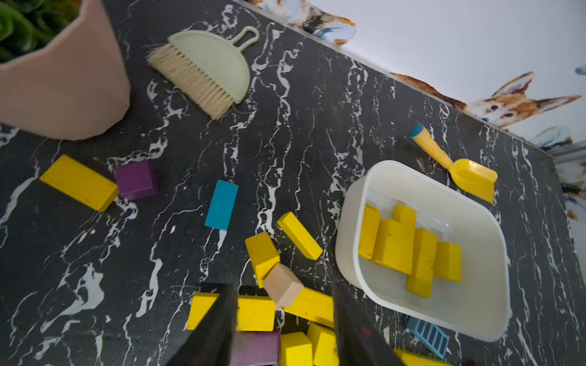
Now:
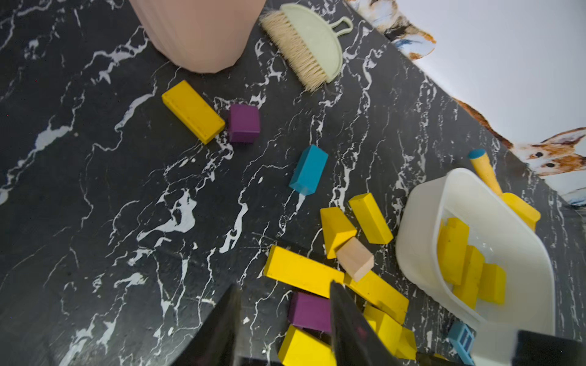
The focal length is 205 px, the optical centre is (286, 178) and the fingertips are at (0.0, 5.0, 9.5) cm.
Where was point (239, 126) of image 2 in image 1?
[126, 188]
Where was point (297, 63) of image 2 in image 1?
[195, 95]
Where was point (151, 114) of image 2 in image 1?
[37, 197]
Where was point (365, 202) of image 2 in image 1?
[286, 223]
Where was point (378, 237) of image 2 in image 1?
[308, 254]
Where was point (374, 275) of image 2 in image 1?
[312, 291]
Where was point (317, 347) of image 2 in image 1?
out of view
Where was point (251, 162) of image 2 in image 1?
[160, 213]
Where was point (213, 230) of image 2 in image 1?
[126, 296]
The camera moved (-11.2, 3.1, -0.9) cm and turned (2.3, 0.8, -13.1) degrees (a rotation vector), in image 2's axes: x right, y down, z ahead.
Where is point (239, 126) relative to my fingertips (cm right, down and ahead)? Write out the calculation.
Same point in image 1: (126, 188)
Lens distortion: small
With the camera's turn undone = (126, 188) rotated by (-2.3, -0.8, 13.1) degrees = (122, 159)
Shift in x = 122 - 239 = -117 px
Pixels from centre = 122 - 286 = -164 px
Depth = (focal length * move right - pixels from centre * move ahead) / shift = (205 * (-11.2) - (-164) * (-0.9)) / (-117) = (-2296 - 147.6) / (-117) = -2443.6 / (-117) = 20.9 cm
Right of the camera ≈ -4.8 cm
Down from the camera ≈ -4.9 cm
Offset = (right, down, depth) - fingertips = (-4.8, -4.9, 20.9) - (0.0, 5.0, 9.5) = (-4.8, -9.9, 11.4) cm
Would the fingertips close on that exact spot? no
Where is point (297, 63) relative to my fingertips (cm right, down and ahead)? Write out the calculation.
Same point in image 1: (195, 95)
Lens distortion: small
With the camera's turn undone = (195, 95) rotated by (-2.3, -0.8, 13.1) degrees = (213, 85)
Shift in x = 213 - 297 = -84 px
Pixels from centre = 213 - 286 = -73 px
Depth = (focal length * move right - pixels from centre * move ahead) / shift = (205 * (-11.2) - (-73) * (-0.9)) / (-84) = (-2296 - 65.7) / (-84) = -2361.7 / (-84) = 28.1 cm
Right of the camera ≈ 1.4 cm
Down from the camera ≈ -14.6 cm
Offset = (right, down, depth) - fingertips = (1.4, -14.6, 28.1) - (0.0, 5.0, 9.5) = (1.4, -19.6, 18.6) cm
Would the fingertips close on that exact spot? no
